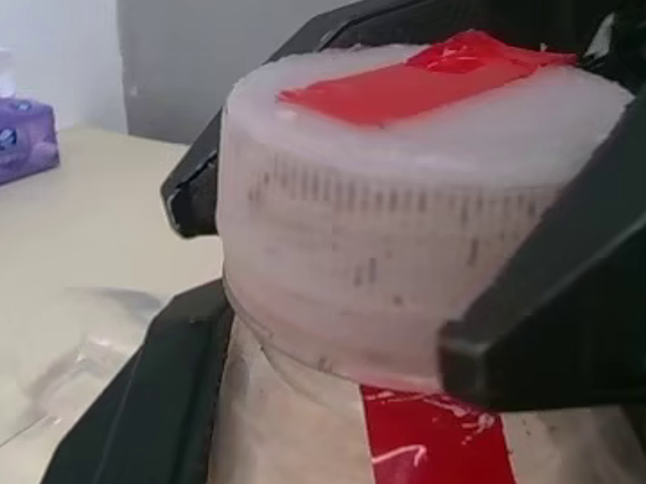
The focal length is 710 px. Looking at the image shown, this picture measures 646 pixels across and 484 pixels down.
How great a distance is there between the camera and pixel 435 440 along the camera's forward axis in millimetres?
65

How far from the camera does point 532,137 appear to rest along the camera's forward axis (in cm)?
6.3

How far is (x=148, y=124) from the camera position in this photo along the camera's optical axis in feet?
2.864

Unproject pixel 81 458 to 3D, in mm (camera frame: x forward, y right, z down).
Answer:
(65, -22, 20)

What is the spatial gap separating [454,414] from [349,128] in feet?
0.094

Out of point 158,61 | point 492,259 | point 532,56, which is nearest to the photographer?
point 492,259

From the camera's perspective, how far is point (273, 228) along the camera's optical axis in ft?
0.207

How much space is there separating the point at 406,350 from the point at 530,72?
0.035 meters

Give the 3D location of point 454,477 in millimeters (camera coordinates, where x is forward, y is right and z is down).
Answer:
(63, 12, 21)

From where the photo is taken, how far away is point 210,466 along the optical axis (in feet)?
0.219

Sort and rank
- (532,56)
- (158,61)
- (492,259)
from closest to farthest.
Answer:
(492,259), (532,56), (158,61)

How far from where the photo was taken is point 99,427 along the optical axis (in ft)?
0.220

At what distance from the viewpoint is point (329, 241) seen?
0.200 ft

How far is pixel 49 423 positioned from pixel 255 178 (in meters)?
0.307

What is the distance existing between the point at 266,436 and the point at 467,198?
0.029 metres

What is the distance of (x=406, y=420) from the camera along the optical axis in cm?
6.6

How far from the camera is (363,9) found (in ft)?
0.346

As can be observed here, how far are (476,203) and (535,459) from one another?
26 millimetres

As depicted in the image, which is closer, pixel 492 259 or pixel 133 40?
pixel 492 259

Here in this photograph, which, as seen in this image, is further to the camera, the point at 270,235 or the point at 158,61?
the point at 158,61

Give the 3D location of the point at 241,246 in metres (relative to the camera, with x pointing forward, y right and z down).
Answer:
(0.067, -0.008, 0.000)

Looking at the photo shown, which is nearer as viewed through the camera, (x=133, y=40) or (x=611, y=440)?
(x=611, y=440)
